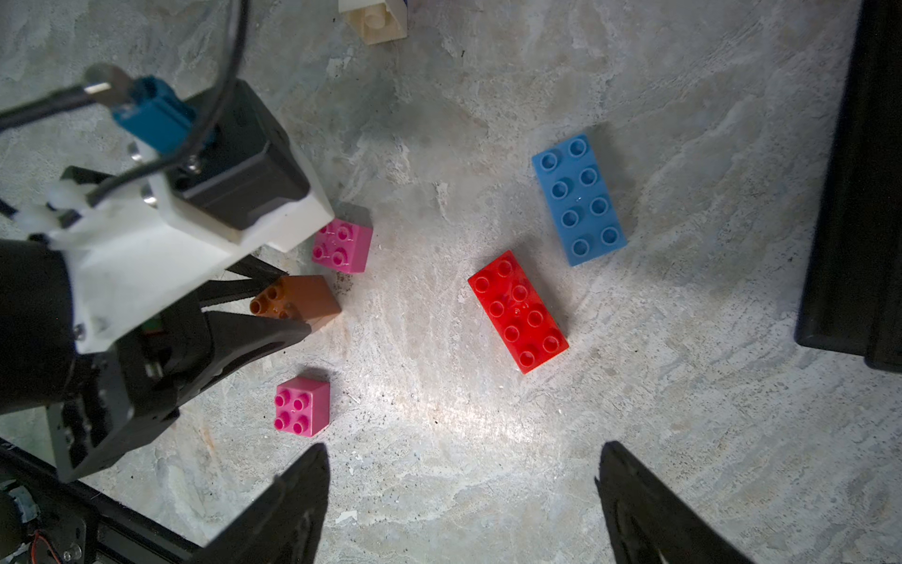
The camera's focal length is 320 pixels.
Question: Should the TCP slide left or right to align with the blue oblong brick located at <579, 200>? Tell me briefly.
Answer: Right, I think.

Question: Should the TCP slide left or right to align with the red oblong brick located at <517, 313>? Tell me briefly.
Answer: Right, I think.

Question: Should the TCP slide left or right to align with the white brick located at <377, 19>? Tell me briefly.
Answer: Left, I think.

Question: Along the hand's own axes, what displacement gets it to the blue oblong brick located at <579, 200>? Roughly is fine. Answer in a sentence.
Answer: In the end effector's own frame, reaching the blue oblong brick located at <579, 200> takes a move of 6 centimetres right, 5 centimetres up and 11 centimetres forward.

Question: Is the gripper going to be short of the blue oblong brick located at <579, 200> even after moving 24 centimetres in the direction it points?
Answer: Nope

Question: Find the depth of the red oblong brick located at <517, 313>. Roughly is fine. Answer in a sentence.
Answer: The red oblong brick located at <517, 313> sits about 18 centimetres away.

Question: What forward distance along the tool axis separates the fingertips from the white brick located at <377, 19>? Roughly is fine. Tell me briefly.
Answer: 18 centimetres more.

